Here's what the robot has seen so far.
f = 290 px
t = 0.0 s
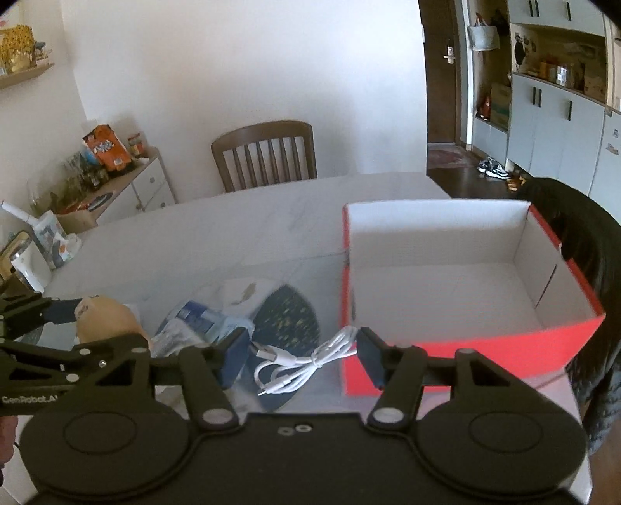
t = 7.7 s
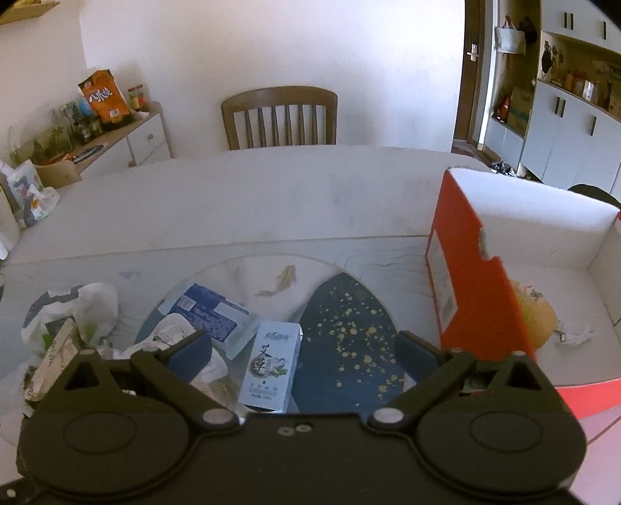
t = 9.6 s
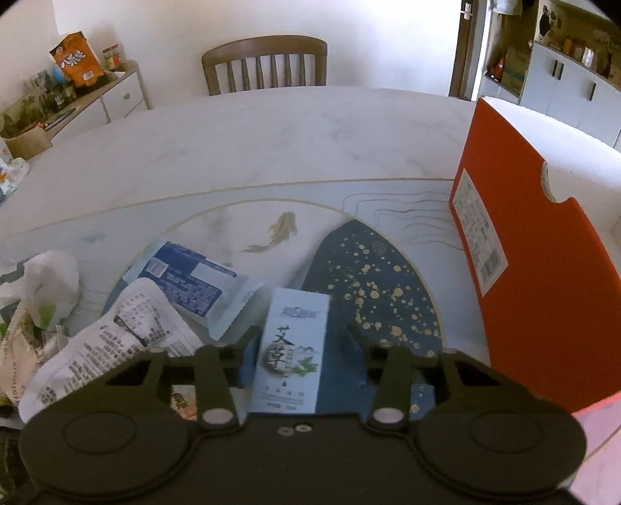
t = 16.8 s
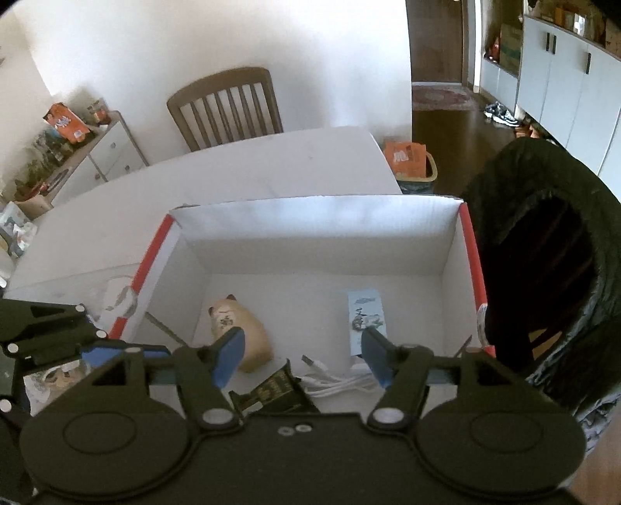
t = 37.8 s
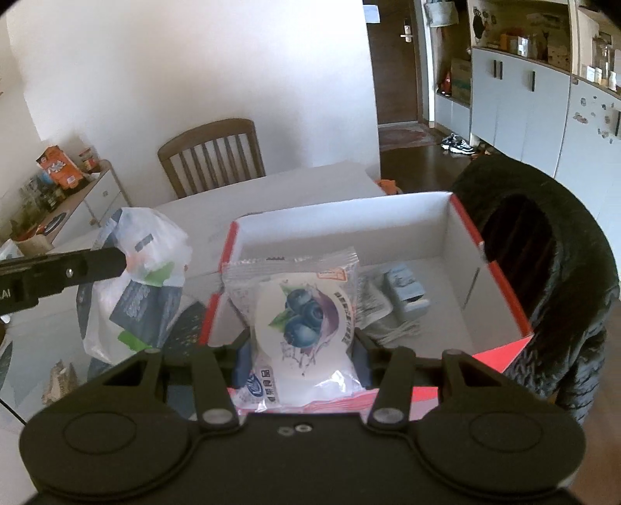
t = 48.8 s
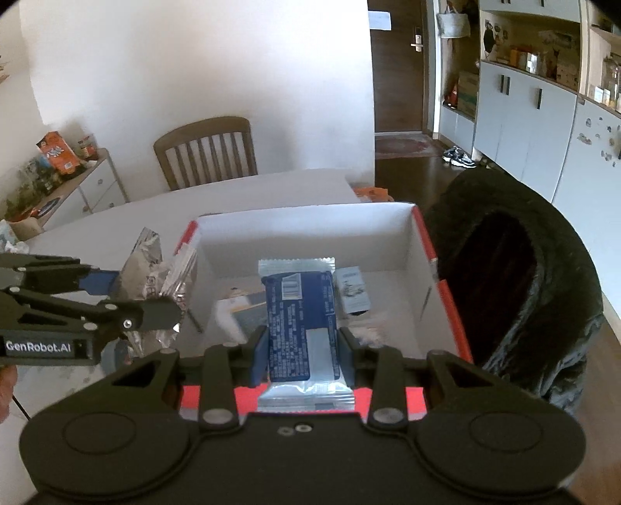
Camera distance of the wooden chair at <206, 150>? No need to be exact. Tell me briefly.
The camera is 121 cm from the wooden chair at <206, 150>.
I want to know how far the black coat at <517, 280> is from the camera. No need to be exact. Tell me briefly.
It's about 49 cm away.
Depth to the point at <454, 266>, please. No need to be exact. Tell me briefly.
The point at <454, 266> sits about 61 cm away.
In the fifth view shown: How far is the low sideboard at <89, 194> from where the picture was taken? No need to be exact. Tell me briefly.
Approximately 94 cm.
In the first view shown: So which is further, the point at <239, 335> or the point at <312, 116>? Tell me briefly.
It's the point at <312, 116>.
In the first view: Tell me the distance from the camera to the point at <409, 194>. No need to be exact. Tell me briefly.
I'd estimate 58 cm.
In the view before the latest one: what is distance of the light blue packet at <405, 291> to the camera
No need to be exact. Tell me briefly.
Maybe 31 cm.
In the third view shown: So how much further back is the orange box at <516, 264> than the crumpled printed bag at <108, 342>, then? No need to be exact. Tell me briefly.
It's 2 cm deeper.
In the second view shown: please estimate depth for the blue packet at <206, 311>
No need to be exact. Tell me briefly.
25 cm or so.
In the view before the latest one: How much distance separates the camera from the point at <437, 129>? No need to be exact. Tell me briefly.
That's 257 cm.
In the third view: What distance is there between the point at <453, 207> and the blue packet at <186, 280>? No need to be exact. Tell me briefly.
About 23 cm.
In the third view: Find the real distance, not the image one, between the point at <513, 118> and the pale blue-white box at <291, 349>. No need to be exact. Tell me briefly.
About 21 cm.
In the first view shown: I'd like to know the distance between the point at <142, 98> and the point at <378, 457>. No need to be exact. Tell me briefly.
Best guess: 148 cm.
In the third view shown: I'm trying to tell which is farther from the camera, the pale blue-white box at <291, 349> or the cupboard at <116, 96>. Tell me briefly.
Probably the cupboard.
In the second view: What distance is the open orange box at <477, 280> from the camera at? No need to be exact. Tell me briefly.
Close to 17 cm.
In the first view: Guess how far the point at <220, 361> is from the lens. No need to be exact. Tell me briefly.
Estimated at 9 cm.
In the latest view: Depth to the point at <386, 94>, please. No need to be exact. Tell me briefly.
About 249 cm from the camera.
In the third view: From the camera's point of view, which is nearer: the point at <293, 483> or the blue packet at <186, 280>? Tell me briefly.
I'd say the point at <293, 483>.
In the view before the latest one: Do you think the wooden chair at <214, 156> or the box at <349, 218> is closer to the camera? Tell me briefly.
Looks like the box.
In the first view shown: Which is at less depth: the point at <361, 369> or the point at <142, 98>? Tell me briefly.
I'd say the point at <361, 369>.
